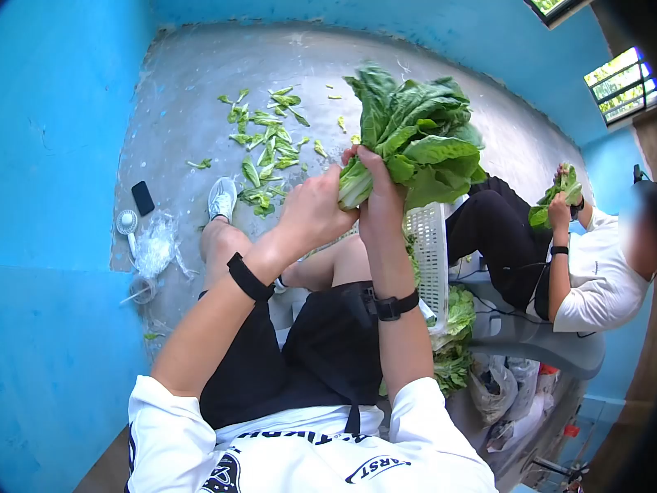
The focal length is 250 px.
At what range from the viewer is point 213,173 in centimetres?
92.4

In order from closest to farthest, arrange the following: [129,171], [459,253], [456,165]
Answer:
[456,165]
[129,171]
[459,253]

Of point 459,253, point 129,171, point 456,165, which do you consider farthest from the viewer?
point 459,253

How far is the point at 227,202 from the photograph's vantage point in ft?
2.773

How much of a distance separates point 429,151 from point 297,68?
1195 mm

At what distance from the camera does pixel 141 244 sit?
2.333ft

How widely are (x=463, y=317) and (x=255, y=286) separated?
0.815 meters

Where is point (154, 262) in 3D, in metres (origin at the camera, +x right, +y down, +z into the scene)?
(-0.609, 0.056, 0.732)

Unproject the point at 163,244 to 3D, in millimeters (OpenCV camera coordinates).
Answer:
(-605, -8, 788)

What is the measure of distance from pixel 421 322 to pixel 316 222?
0.679 ft

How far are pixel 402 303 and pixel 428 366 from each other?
0.415 ft

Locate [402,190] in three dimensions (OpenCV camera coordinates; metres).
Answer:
(0.098, -0.072, 0.315)

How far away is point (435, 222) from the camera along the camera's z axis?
2.883 feet

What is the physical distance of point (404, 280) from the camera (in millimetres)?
331

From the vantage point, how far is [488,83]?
1.749m

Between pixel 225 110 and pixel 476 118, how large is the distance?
72.22 inches

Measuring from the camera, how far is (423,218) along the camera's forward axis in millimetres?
953

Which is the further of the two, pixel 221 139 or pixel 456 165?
pixel 221 139

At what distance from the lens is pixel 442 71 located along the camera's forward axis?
148.5 centimetres

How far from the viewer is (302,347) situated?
477 millimetres

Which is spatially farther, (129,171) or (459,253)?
(459,253)

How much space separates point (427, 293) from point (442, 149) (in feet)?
2.570
